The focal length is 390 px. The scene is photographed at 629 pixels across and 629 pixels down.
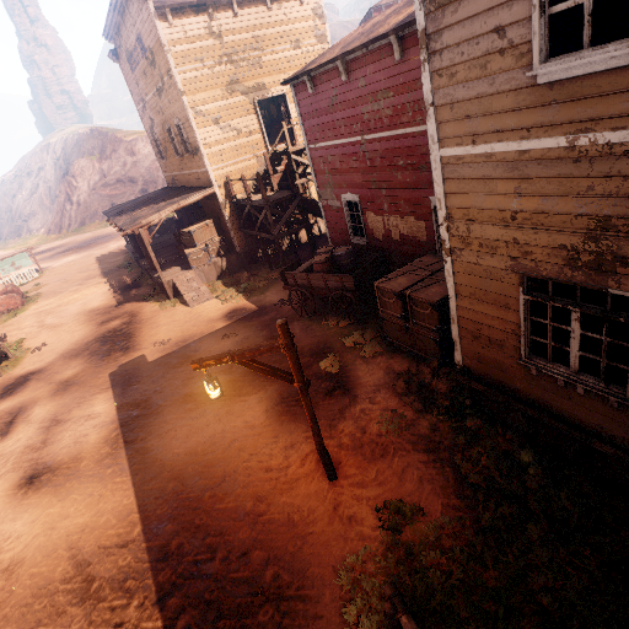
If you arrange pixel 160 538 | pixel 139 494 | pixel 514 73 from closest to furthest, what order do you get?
pixel 514 73 < pixel 160 538 < pixel 139 494

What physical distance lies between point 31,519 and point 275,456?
544cm

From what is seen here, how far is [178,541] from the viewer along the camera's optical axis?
7.02 meters

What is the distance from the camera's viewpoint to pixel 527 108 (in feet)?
14.6

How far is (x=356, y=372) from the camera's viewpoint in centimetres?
1000

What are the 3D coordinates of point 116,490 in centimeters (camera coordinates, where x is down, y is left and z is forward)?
(380, 428, 849)

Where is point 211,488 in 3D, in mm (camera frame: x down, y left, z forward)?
(3467, 2053, 7898)

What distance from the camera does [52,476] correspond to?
9456mm

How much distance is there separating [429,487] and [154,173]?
59.3 m

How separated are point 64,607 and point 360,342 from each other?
26.9ft

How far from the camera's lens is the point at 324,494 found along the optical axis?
7.13 metres

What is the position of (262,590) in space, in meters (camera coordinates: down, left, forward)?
(4.11, 0.78, 5.95)

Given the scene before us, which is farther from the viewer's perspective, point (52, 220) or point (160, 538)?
point (52, 220)

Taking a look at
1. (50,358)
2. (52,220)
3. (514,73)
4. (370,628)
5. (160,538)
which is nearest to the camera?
(514,73)

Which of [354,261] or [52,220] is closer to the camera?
[354,261]

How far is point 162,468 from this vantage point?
874 centimetres

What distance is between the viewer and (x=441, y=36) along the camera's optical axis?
192 inches

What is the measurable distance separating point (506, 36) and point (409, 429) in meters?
6.47

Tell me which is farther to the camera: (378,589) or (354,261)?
(354,261)

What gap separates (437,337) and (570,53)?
233 inches

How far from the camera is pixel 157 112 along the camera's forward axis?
2048 centimetres

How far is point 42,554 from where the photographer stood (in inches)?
295

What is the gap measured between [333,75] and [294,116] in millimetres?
8686
